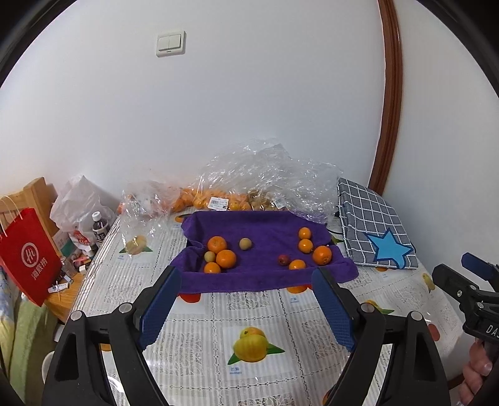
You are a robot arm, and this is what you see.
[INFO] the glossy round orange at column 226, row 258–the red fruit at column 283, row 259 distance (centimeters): 11.6
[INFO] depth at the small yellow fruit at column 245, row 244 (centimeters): 41.7
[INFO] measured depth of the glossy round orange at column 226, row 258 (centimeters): 36.8
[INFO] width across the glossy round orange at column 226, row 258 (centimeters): 3.8
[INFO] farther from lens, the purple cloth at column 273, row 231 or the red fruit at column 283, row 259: purple cloth
